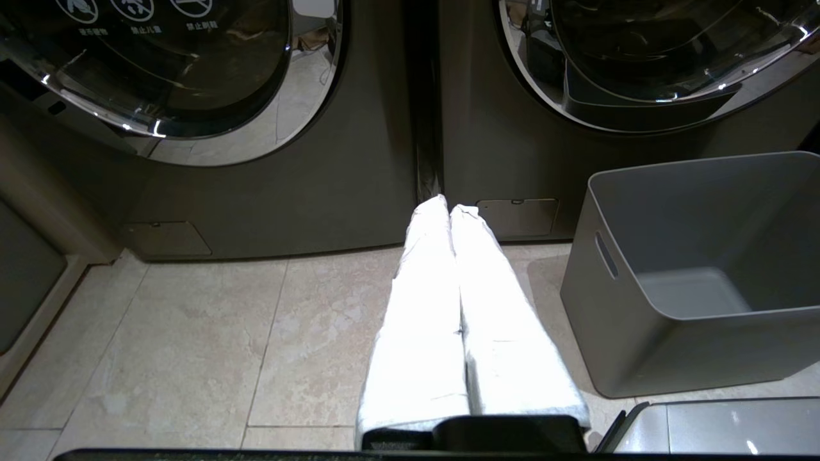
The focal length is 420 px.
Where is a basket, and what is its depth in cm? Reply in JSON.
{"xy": [615, 319], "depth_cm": 60.8}
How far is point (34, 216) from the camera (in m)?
0.864
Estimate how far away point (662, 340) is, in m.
0.531
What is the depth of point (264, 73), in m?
0.620
